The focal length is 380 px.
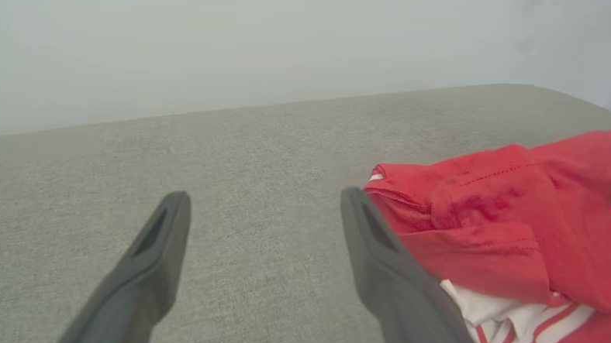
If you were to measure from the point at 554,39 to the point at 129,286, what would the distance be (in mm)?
1045

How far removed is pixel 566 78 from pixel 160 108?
3.133 feet

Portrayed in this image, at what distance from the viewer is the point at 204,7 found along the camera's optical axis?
22.40 inches

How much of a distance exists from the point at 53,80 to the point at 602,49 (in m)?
1.198

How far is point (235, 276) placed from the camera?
0.238 m

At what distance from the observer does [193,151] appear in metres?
0.367

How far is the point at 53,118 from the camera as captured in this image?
1.857ft

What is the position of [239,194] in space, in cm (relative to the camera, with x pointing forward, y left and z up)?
(30.8, 5.4, -1.9)

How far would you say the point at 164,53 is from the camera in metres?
0.580

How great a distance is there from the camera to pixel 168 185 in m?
0.313

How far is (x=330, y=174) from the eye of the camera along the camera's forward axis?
0.341 metres

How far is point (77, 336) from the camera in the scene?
64mm

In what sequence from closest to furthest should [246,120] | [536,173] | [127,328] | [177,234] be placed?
[127,328]
[177,234]
[536,173]
[246,120]

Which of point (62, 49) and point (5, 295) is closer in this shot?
point (5, 295)

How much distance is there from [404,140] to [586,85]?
87.4 centimetres

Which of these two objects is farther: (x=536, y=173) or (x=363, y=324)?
(x=536, y=173)

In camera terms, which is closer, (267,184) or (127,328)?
(127,328)

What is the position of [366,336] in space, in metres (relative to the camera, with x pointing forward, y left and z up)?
(0.216, -0.034, -0.094)

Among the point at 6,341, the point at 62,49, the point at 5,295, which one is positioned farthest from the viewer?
the point at 62,49

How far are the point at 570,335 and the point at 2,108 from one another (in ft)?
2.323

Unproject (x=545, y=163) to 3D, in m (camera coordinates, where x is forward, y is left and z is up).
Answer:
(0.282, -0.174, 0.006)

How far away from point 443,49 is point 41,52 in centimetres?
70.7

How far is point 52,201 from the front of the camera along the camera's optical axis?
0.937ft
